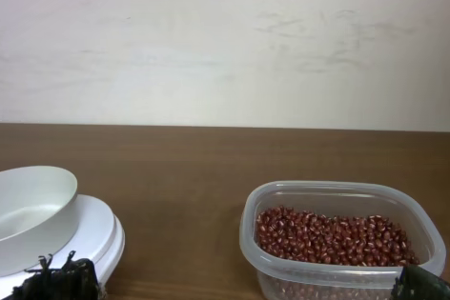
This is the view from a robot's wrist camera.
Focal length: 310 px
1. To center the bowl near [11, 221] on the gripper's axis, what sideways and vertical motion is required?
24.5 centimetres left, then 11.2 centimetres down.
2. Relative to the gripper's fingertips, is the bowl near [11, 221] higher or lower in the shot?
Higher.
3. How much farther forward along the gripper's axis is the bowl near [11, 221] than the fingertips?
Roughly 18.7 centimetres.
